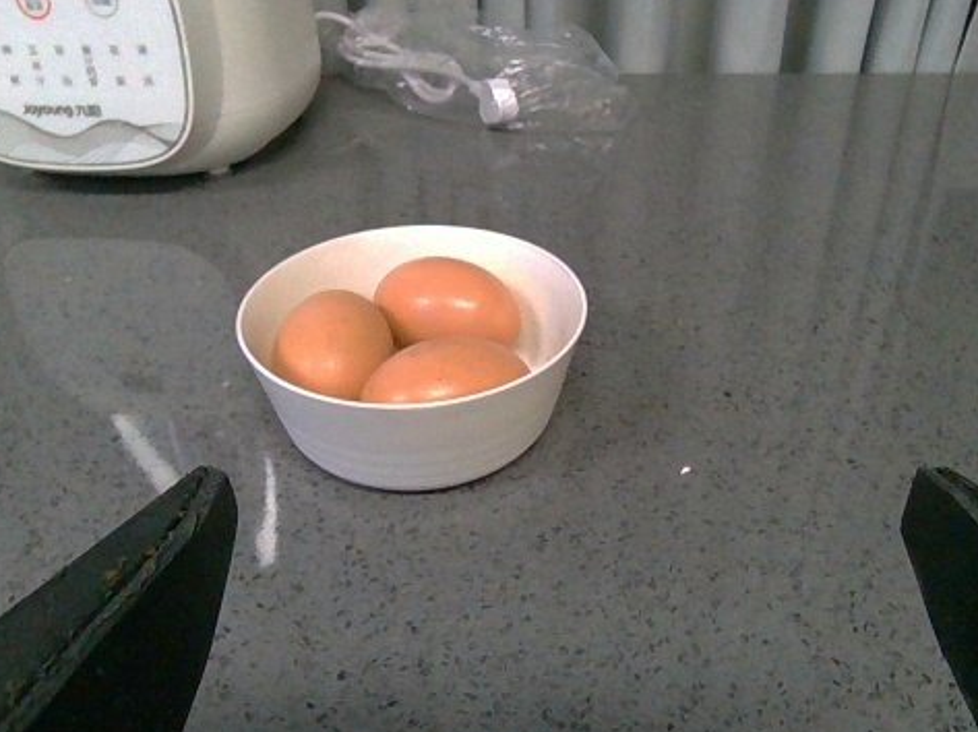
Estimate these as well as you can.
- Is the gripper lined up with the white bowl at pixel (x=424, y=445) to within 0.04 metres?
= nope
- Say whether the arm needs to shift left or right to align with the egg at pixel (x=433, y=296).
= left
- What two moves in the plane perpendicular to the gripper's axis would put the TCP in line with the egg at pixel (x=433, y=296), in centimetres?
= 2.8 left, then 7.7 down
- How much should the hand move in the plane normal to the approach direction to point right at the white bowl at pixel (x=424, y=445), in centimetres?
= 2.7 left, then 8.8 down
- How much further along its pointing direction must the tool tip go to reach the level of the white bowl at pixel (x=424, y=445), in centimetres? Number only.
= 11.4
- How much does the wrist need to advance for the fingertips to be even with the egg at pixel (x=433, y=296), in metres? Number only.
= 0.185
